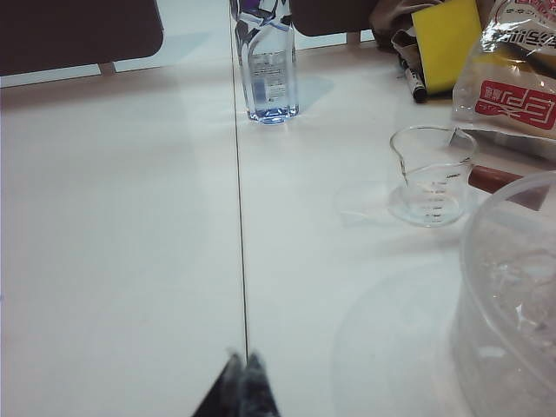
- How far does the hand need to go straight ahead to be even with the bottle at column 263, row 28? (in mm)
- Along the gripper's pointing direction, the bottle at column 263, row 28 lies ahead of the fingertips by 365 mm.
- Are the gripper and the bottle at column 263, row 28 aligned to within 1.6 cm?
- nope
